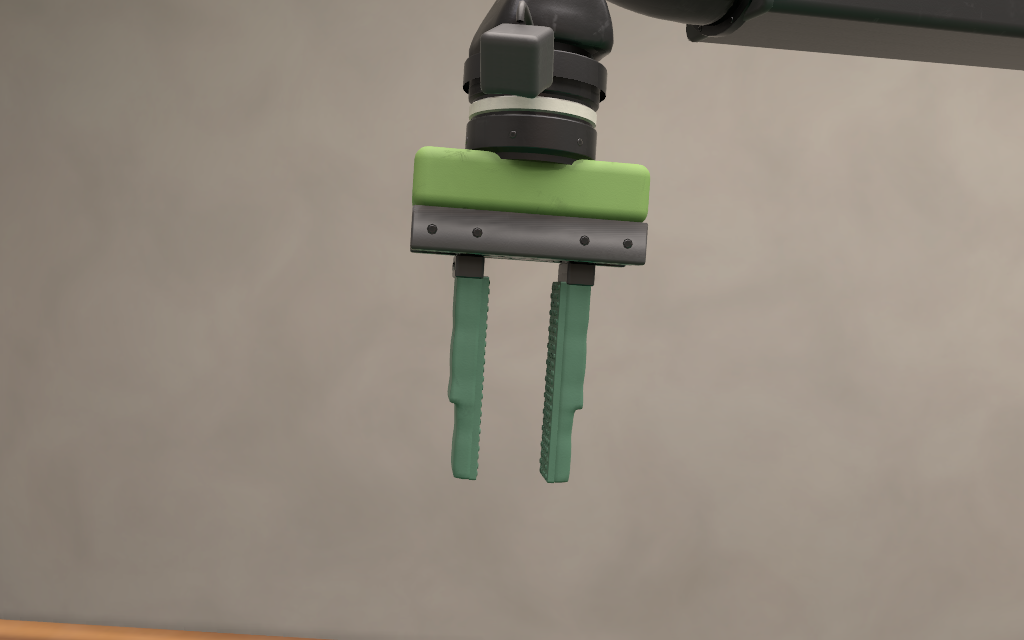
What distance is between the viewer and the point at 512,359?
6.759ft

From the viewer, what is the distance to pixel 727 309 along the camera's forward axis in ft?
6.513

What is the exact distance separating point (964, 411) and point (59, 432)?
227.5 centimetres

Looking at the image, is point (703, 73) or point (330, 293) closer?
point (703, 73)

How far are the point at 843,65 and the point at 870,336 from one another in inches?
24.60

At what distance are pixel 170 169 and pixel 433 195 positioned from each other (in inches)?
77.09

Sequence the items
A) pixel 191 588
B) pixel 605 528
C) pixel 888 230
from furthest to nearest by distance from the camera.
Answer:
pixel 191 588 > pixel 605 528 > pixel 888 230

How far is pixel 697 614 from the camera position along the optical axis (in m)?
2.062

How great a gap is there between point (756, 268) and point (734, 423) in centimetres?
37.4

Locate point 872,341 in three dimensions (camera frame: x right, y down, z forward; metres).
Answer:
(0.841, 0.050, 1.951)

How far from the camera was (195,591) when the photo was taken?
7.293ft

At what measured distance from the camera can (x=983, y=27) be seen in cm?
45.2

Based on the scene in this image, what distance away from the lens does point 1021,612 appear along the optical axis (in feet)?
6.449

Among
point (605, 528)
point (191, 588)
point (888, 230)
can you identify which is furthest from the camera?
point (191, 588)

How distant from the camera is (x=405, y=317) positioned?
2.084 m

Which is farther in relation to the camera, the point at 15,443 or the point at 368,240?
the point at 15,443

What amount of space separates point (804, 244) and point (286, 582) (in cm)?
155.5

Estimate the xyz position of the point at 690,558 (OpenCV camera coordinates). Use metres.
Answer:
(0.438, 0.585, 2.051)

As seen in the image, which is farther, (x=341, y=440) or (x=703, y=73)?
(x=341, y=440)

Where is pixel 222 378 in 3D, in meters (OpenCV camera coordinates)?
(-0.747, 0.151, 2.158)

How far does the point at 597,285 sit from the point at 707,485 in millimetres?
554

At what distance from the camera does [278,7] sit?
80.77 inches

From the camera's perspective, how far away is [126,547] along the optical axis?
2.236m
